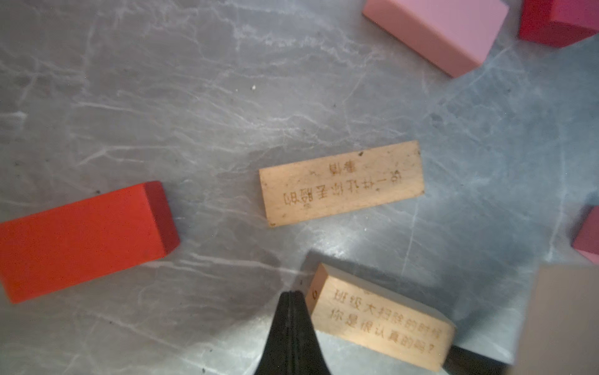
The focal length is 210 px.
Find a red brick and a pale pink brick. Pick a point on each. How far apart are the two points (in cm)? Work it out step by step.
Red brick: at (81, 239), depth ≈ 8.3 cm
Pale pink brick: at (437, 32), depth ≈ 9.5 cm
Gap across the image ≈ 17.2 cm
Depth gap = 9.5 - 8.3 = 1.2 cm
Distance = √(gap across the image² + depth gap²) = √(17.2² + 1.2²) = 17.2 cm
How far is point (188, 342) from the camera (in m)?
0.105
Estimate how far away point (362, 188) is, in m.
0.096
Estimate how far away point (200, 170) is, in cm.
10.1
